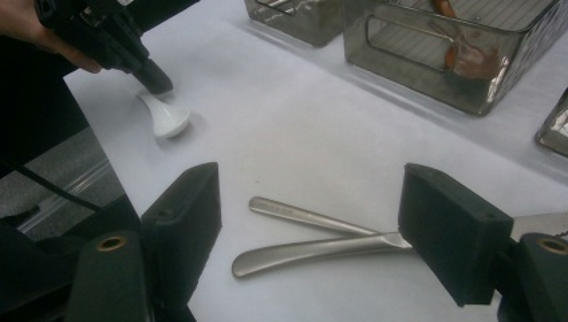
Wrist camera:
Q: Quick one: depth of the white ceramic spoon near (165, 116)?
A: 31.5 centimetres
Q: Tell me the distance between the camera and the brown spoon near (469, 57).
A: 20.7 centimetres
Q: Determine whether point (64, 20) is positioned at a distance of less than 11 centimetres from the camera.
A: no
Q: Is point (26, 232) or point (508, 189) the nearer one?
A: point (508, 189)
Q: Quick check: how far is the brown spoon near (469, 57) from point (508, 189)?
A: 9.7 centimetres
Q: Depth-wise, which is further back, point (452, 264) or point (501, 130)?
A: point (501, 130)
